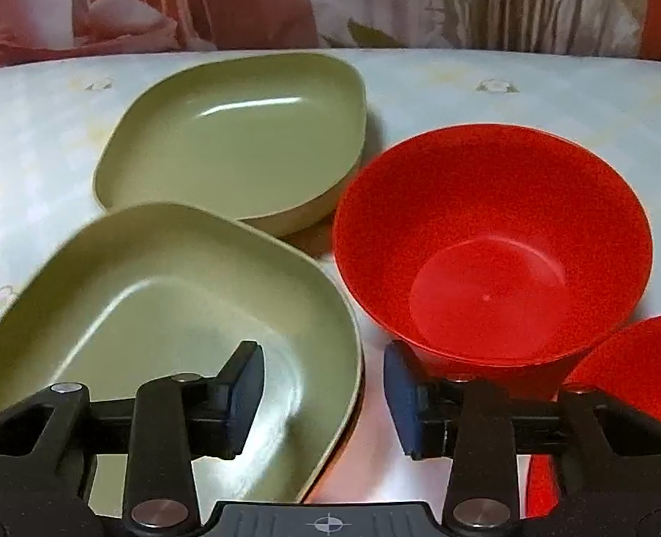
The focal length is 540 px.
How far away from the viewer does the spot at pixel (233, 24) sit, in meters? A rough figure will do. around 0.48 m
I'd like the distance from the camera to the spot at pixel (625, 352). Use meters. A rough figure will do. around 0.15 m
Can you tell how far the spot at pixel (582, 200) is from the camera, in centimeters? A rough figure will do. around 21 cm
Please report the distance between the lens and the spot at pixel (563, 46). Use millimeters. around 393 mm
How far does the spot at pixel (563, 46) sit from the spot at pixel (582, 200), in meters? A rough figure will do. around 0.26 m
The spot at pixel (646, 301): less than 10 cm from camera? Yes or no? no
